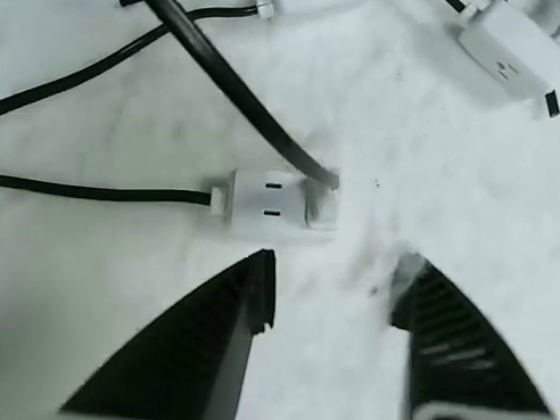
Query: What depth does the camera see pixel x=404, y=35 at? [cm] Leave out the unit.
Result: 26.6
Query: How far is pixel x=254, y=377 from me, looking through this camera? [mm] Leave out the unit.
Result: 219
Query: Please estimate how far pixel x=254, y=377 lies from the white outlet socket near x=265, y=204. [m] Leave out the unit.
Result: 0.073
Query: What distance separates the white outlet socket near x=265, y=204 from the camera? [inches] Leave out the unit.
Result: 9.0
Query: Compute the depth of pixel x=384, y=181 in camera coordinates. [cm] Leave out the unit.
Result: 24.6
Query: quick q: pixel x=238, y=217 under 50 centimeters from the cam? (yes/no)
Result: yes
